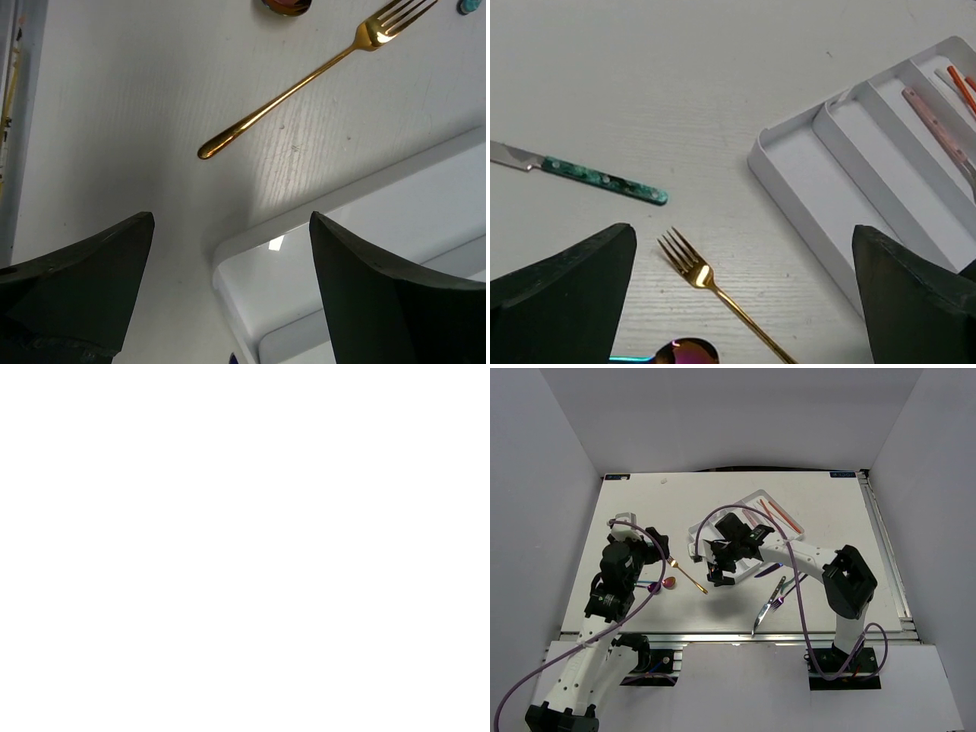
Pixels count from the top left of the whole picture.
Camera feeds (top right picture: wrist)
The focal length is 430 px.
Q1. Horizontal alignment with the gold fork seen at <702, 276> requires moving which way, left or right? Reply in plain English.
A1. Relative to the end effector, the gold fork seen at <702, 276> falls on the left.

Q2. what sideways move puts the gripper in line with the pink-handled spoon seen at <960, 155>? A rough figure will do. Reply in plain English.
A2. For the fingers to line up with the pink-handled spoon seen at <960, 155>, the hand should shift 0.25 m to the right.

Q3. In this image, is the green-handled knife seen at <538, 161> less than 0.4 m from the tips of the fingers?
A3. yep

Q4. I need to center on the white tray seen at <792, 166>. Shift left or right? Reply in plain English.
A4. Measured against the claw, the white tray seen at <792, 166> lies right.

